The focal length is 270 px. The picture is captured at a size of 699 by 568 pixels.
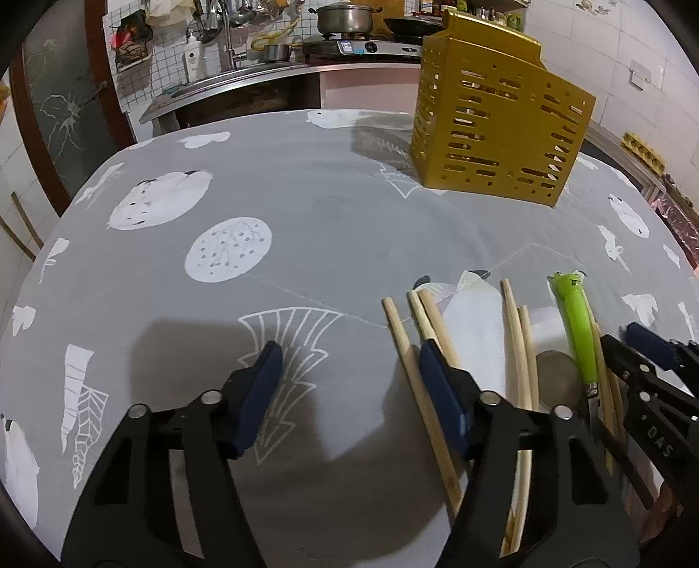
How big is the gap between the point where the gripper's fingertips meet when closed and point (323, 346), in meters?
0.013

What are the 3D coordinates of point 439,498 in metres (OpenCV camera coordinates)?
(0.038, 0.092, 0.080)

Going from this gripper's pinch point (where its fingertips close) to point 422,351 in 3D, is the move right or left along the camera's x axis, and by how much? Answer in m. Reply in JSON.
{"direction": "right", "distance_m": 0.032}

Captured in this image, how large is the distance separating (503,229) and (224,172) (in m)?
0.251

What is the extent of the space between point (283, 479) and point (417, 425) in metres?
0.062

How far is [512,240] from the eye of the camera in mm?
176

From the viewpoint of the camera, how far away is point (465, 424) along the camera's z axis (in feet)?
0.219

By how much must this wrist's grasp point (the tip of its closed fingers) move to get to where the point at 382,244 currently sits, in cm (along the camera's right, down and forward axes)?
(2.1, -5.6, 3.8)

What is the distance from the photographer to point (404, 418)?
0.105 m

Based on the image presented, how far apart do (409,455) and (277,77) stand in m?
0.950

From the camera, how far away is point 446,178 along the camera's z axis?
0.208 m

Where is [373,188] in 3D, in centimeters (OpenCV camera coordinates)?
(1.9, -7.2, 20.6)

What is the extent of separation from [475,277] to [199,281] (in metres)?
0.170

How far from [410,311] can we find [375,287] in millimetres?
24

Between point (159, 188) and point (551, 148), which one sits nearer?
point (551, 148)

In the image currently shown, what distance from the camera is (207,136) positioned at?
0.951 ft

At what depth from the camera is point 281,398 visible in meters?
0.110

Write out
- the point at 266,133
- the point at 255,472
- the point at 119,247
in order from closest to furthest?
the point at 255,472 → the point at 119,247 → the point at 266,133

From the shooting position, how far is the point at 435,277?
15.4cm

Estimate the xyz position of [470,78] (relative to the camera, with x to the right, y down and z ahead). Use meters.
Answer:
(0.085, -0.141, 0.137)

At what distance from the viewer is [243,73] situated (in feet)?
2.422

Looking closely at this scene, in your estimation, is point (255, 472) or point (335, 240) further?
point (335, 240)

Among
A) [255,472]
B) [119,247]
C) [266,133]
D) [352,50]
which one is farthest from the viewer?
[352,50]

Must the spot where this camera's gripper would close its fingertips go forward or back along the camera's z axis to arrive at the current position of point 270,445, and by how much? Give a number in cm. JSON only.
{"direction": "back", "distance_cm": 3.4}

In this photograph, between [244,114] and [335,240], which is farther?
[244,114]

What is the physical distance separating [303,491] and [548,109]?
0.959 feet

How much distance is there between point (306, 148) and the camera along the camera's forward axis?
0.249m
